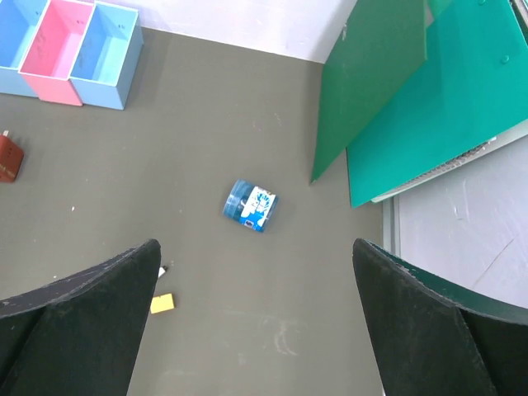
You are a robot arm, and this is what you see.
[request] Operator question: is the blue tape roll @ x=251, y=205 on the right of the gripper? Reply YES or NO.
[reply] NO.
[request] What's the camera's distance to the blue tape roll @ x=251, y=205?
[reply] 49.0 centimetres.
